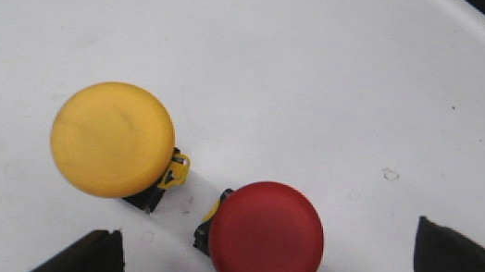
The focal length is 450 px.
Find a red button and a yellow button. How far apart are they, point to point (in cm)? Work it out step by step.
Red button: at (267, 241), depth ≈ 14.9 cm
Yellow button: at (114, 140), depth ≈ 14.8 cm
Gap in the image plane ≈ 6.0 cm
Depth gap = 14.9 − 14.8 = 0.1 cm
Total distance = √(gap in the image plane² + depth gap²) = √(6.0² + 0.1²) = 6.0 cm
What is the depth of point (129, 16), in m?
0.236
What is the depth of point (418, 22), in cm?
26.7
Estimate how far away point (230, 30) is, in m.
0.245
